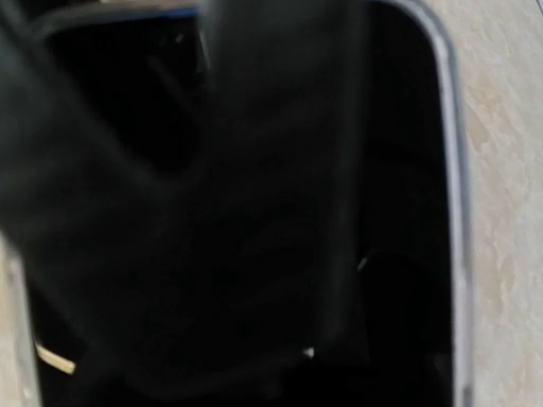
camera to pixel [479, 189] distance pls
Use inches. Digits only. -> 14.8
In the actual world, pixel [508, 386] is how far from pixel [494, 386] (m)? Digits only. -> 0.014
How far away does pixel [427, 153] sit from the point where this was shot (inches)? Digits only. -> 3.0
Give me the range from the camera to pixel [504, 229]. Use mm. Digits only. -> 376
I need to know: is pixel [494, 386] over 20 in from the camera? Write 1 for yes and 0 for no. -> 0
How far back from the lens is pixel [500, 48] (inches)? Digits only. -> 18.3
